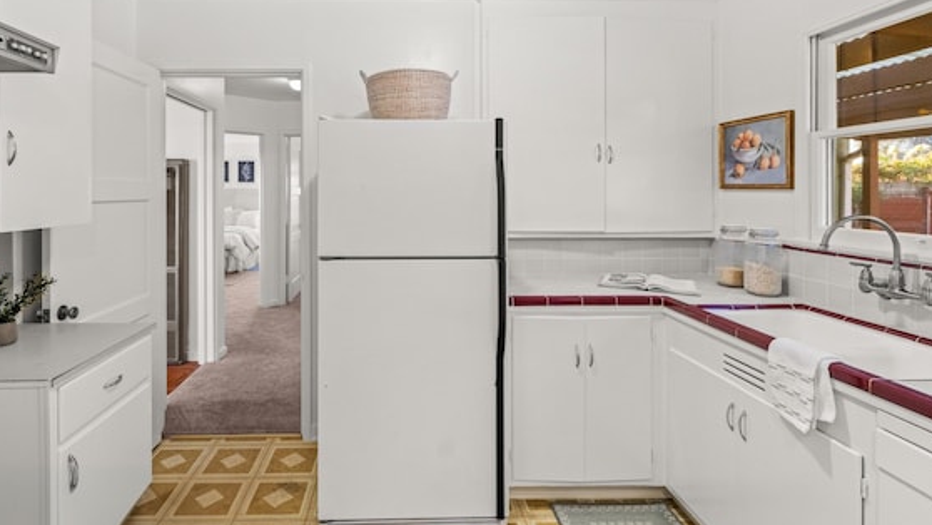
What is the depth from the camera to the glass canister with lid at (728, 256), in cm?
306.8
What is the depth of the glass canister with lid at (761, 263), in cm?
269.9
